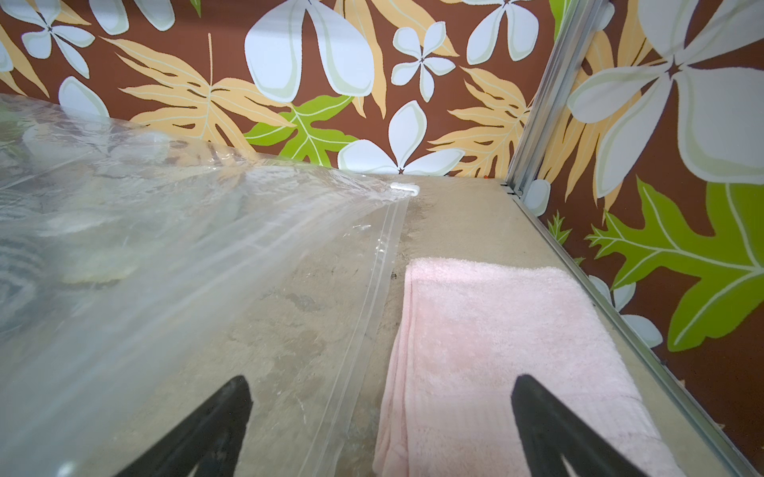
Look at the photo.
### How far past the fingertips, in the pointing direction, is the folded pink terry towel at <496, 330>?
92mm

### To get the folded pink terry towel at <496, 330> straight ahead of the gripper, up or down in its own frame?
down

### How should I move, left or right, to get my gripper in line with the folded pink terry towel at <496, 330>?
right

